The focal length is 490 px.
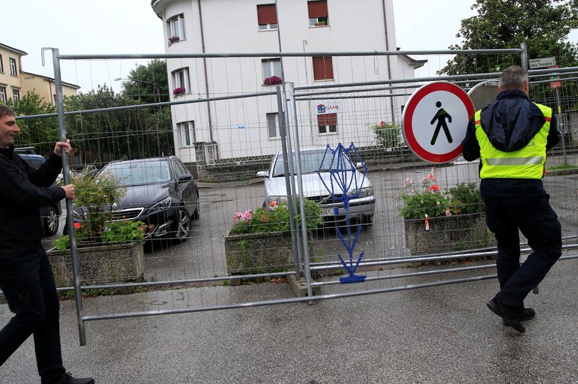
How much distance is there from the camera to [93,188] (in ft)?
18.0

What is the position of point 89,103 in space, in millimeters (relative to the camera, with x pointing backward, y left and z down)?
(-4741, 1940, -857)

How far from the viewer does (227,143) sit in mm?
4852

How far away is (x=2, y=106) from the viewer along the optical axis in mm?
3115

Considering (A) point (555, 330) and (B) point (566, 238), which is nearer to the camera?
(A) point (555, 330)

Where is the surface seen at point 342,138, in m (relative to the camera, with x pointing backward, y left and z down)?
(-4.88, -0.53, -0.53)

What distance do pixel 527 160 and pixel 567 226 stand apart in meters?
4.12

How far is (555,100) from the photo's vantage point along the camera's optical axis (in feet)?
17.4

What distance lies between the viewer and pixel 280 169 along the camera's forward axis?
5.37 metres

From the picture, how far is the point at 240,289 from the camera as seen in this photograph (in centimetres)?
561

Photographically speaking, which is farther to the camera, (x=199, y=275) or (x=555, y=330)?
(x=199, y=275)

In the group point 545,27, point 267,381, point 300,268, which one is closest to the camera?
point 267,381

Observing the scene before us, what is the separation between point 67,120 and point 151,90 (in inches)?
34.1

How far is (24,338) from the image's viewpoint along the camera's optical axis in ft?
10.4

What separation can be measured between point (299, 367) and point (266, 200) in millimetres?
2328

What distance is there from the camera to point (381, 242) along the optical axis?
18.2ft

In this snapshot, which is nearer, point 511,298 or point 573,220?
point 511,298

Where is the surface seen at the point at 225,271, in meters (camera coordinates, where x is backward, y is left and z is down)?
(-6.37, 0.83, 1.03)

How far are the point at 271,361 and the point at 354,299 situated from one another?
1546 mm

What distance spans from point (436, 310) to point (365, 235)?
3.64ft

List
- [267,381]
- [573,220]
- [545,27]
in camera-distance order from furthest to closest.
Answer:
[545,27] > [573,220] > [267,381]

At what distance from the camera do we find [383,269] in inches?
233

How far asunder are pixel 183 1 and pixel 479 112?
2837cm
